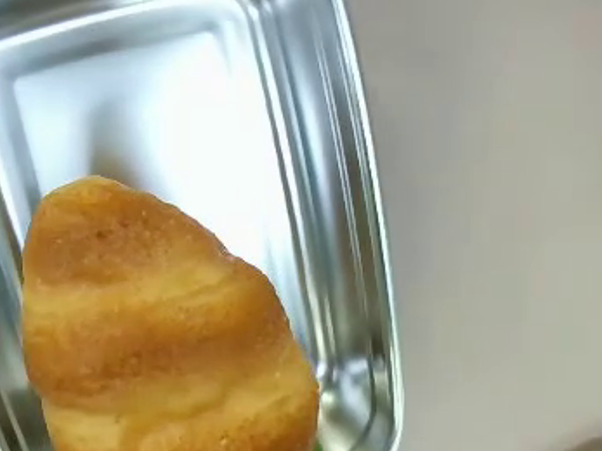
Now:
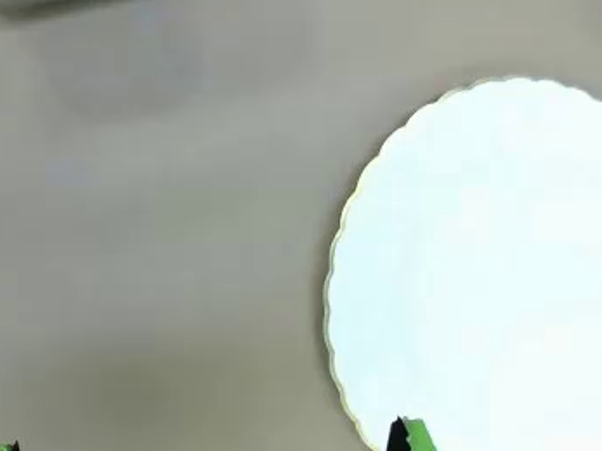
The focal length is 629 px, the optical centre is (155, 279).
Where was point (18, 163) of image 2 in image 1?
out of view
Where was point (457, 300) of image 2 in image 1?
out of view
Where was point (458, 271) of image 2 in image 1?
out of view
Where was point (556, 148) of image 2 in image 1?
out of view
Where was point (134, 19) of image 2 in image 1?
out of view
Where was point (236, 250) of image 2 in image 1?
out of view
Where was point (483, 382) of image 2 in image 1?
out of view
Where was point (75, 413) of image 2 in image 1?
out of view
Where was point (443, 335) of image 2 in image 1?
out of view
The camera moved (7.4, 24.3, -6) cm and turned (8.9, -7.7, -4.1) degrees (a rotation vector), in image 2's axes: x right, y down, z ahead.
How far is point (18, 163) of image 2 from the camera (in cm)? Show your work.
Same point in image 1: out of view, so can't triangulate
Depth by eye ≈ 30.5 cm
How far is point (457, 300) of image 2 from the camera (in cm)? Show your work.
Same point in image 1: out of view, so can't triangulate
Depth by eye ≈ 28.9 cm
